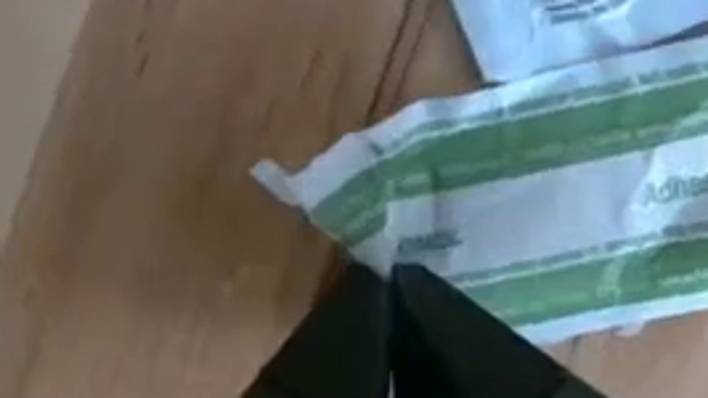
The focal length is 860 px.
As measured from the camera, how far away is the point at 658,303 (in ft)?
0.348

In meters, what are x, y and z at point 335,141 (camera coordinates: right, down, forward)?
(-0.002, -0.007, 0.101)

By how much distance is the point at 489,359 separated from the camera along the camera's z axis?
0.259ft

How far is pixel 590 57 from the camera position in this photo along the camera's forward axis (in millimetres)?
99

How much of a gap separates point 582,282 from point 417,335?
28 millimetres

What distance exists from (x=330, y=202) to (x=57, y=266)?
0.034 m

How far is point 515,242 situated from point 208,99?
0.131ft

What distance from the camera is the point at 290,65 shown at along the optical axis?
0.099 metres

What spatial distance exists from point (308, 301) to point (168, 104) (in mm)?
29

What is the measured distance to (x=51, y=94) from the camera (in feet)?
0.320

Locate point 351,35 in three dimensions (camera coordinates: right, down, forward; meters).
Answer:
(0.000, -0.019, 0.099)

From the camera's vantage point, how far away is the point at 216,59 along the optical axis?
98mm

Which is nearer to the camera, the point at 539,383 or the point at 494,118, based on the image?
the point at 539,383

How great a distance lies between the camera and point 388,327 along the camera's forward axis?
0.089m

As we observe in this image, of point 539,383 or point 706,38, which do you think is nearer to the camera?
point 539,383

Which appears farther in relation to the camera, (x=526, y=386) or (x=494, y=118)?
(x=494, y=118)

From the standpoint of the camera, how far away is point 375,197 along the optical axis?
10.2 centimetres

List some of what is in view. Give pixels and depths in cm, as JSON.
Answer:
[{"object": "adhesive bandage strip", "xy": [645, 176], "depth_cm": 10.2}]
